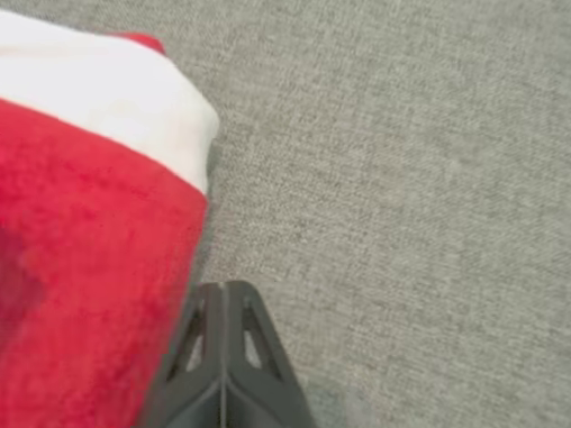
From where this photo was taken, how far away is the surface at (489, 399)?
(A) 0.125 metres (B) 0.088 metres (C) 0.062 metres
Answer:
A
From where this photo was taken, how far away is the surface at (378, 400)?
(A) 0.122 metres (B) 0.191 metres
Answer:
A
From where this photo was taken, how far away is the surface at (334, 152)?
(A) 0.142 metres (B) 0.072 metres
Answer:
A
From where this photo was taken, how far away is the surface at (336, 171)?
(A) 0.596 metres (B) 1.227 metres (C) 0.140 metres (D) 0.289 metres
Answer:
C
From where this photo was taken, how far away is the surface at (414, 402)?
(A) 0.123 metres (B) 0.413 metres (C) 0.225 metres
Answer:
A
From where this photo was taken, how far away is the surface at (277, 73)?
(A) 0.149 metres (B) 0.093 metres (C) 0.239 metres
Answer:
A
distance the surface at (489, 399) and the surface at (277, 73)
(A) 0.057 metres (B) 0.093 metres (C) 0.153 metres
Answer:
B
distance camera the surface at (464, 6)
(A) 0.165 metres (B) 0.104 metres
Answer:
A
